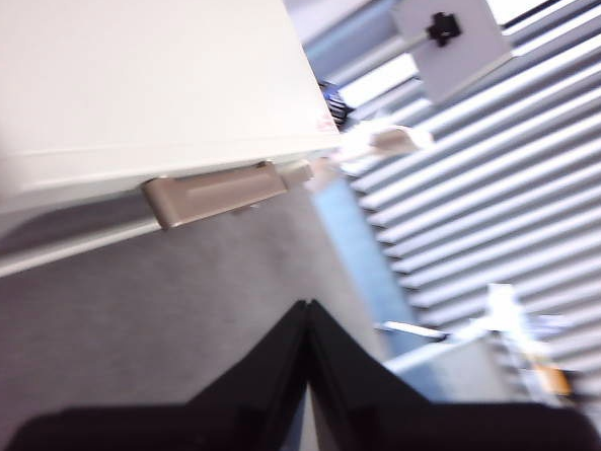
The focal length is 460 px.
Operator: closest to cam between the spot at pixel [127, 71] and the point at [322, 105]? Tell me briefly.
Robot: I'd say the spot at pixel [127, 71].
Operator: Is the camera closer to the point at [33, 325] than to the point at [235, 133]?
Robot: no
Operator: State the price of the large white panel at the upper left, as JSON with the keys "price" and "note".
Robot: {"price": null, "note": "The price can't be told from the photo."}
Operator: Which one is deeper in the image, the point at [162, 259] or the point at [584, 294]? Tell me briefly.
Robot: The point at [584, 294] sits farther back.
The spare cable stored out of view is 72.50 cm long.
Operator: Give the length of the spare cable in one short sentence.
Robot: The spare cable is 72.50 cm long.
Operator: Tell me if the point at [179, 290] is nearer to the camera than 120cm.
Robot: yes
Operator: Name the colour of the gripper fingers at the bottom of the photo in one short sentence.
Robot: The gripper fingers are black.
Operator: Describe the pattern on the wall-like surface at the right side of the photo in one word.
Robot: Striped
